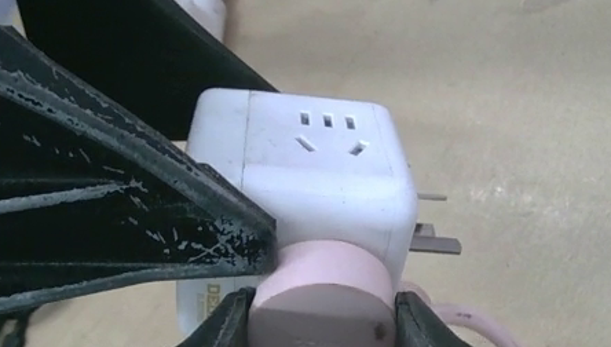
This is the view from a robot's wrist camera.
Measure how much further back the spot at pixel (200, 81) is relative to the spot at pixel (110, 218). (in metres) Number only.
0.057
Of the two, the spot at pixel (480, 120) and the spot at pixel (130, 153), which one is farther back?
spot at pixel (480, 120)
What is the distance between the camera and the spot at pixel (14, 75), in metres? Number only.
0.105
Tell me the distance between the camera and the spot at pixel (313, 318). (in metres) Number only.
0.130
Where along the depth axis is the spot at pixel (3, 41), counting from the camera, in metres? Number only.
0.107
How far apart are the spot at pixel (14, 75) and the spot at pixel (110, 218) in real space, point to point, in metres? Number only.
0.034
